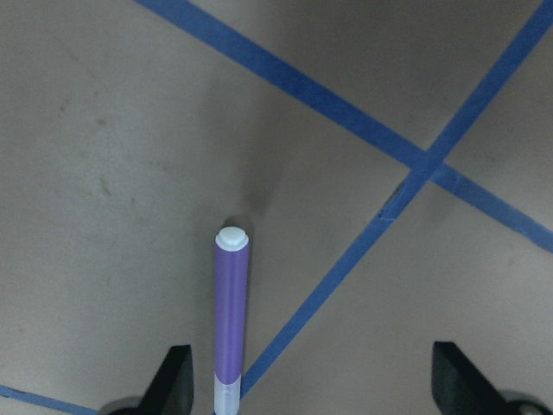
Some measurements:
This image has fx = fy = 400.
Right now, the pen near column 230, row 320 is 6 centimetres from the gripper tips.
